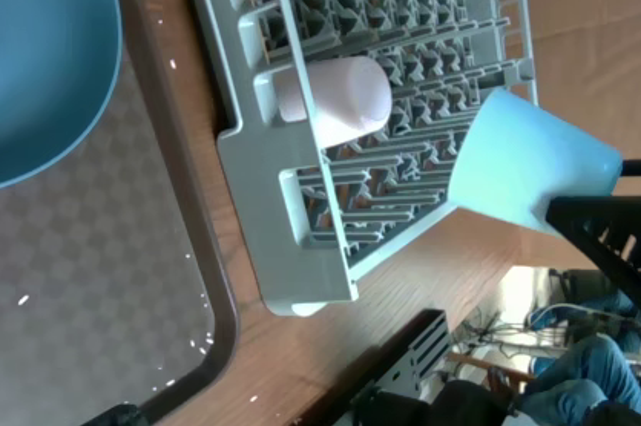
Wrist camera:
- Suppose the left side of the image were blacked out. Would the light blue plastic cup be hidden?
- no
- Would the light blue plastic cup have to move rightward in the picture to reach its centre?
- no
